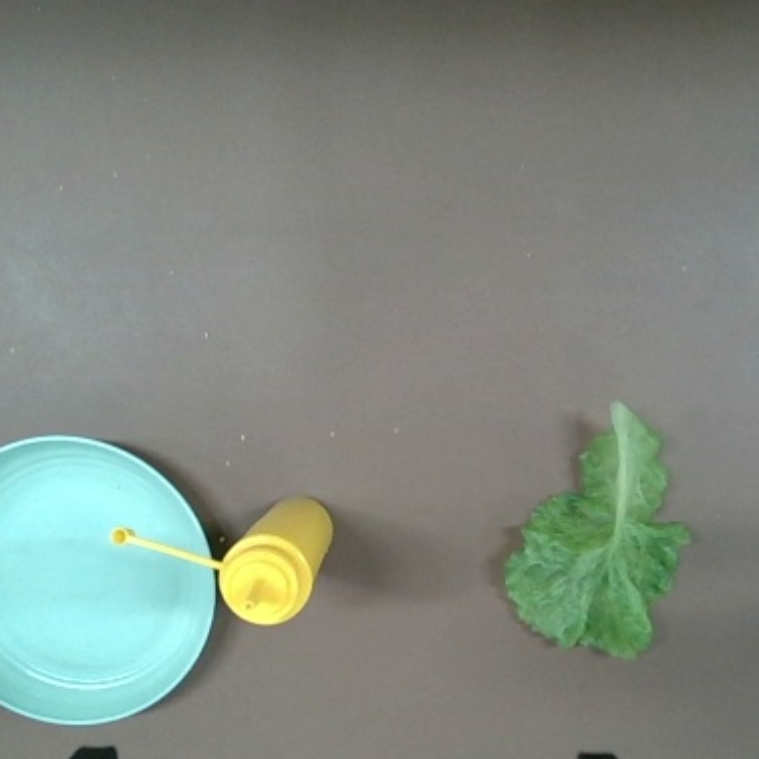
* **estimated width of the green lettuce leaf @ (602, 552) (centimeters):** 10.2
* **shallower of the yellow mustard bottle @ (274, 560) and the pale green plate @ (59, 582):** yellow mustard bottle
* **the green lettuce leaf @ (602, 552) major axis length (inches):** 6.2
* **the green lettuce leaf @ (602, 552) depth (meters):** 0.516
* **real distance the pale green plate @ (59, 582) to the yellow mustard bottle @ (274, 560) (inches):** 9.1
